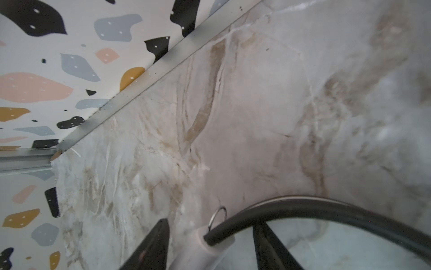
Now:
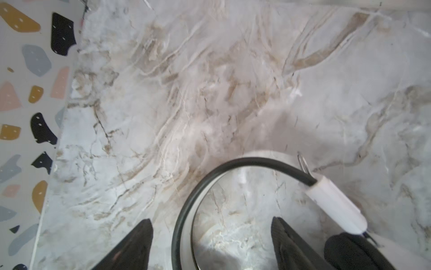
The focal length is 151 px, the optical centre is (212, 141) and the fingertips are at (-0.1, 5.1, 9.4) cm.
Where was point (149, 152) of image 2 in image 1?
out of view
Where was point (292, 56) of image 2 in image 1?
[181, 131]
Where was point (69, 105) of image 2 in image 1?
[68, 264]
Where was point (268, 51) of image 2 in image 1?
[160, 140]
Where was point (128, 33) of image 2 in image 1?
[76, 184]
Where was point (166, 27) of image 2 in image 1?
[93, 165]
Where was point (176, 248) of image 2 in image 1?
out of view
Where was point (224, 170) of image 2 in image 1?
out of view
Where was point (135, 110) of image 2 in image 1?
[100, 251]
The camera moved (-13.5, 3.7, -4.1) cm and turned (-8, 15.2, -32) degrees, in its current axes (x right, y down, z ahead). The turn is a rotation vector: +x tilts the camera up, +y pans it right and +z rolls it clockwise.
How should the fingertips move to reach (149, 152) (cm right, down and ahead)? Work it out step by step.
Same point in image 1: out of view, so can't triangulate
Depth by eye ≈ 19.1 cm
Right of the camera = (x − centre x) × depth ÷ focal length = (149 − 212) × 19.1 ÷ 151 = -8.0 cm
Down from the camera = (y − centre y) × depth ÷ focal length = (152 − 141) × 19.1 ÷ 151 = 1.4 cm
From the fingertips = (right, down, depth) − fingertips = (-8.0, 1.4, 19.1) − (-0.1, 5.1, 9.4) = (-7.9, -3.7, 9.7) cm
If I closed now, would that point be between the fingertips? no
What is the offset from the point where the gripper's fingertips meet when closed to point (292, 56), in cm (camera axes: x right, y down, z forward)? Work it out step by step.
Same point in image 1: (181, 131)
Lens distortion: small
Corrected for the turn = (181, 131) rotated by (8, -15.2, 32) degrees = (154, 80)
Parallax in x = 154 − 292 = -138 px
Pixels from centre = 154 − 212 = -58 px
Depth = (focal length × move right − pixels from centre × move ahead) ÷ parallax = (151 × (-13.5) − (-58) × (-4.1)) ÷ (-138) = (-2038.5 − 237.8) ÷ (-138) = -2276.3 ÷ (-138) = 16.5 cm
Right of the camera ≈ 8.8 cm
Down from the camera ≈ -8.8 cm
From the fingertips = (right, down, depth) − fingertips = (8.8, -8.8, 16.5) − (-0.1, 5.1, 9.4) = (8.9, -13.9, 7.1) cm
If I closed now, would that point be between the fingertips? no
